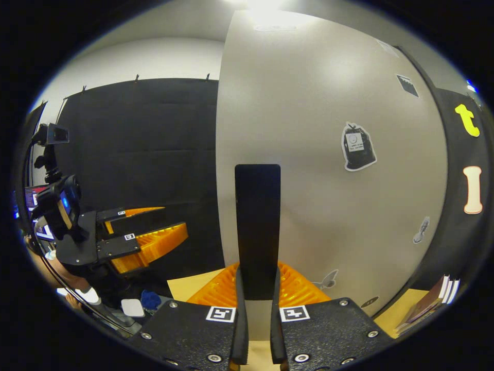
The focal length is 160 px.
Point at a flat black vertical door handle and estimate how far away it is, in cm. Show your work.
Pixel: (258, 227)
Opposite edges: (237, 232), (279, 232)
Size in the image = 279 - 237 = 42 px
Actual size ≈ 2.9 cm
Distance = focal length × actual size / size in the image = 160 × 2.9 / 42 = 11.0 cm
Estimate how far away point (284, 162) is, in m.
0.139
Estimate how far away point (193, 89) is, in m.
0.496
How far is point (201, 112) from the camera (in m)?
0.537
